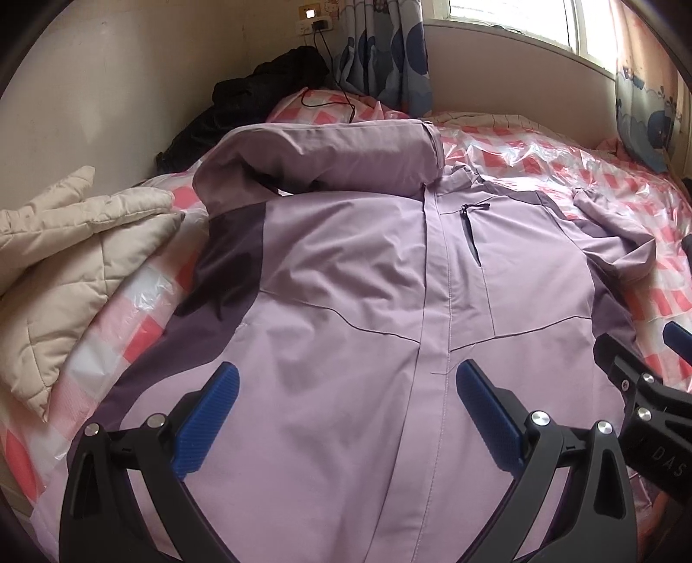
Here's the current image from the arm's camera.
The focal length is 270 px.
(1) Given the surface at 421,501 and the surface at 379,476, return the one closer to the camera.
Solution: surface at 421,501
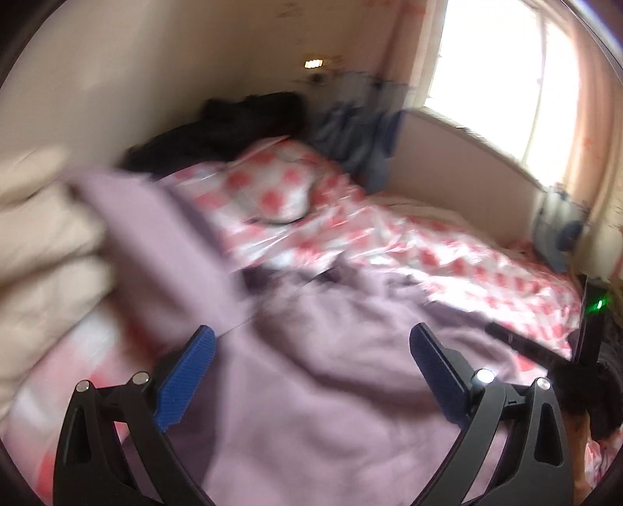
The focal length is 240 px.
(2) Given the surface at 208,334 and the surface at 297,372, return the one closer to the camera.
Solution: surface at 208,334
